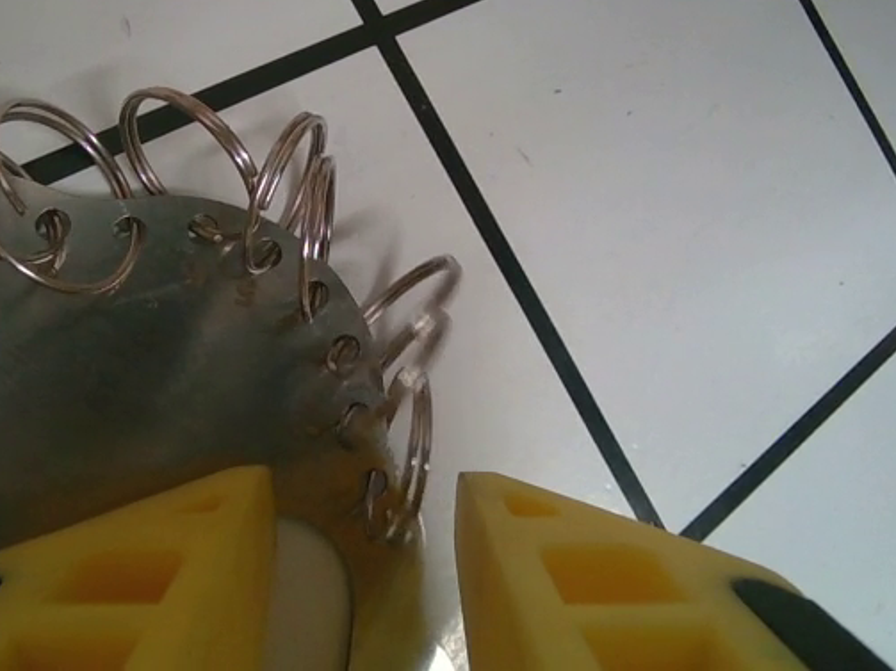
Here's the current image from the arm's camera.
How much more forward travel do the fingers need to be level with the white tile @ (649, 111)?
6.2 centimetres
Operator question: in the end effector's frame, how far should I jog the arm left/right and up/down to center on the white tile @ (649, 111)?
right by 5.4 centimetres, up by 3.6 centimetres
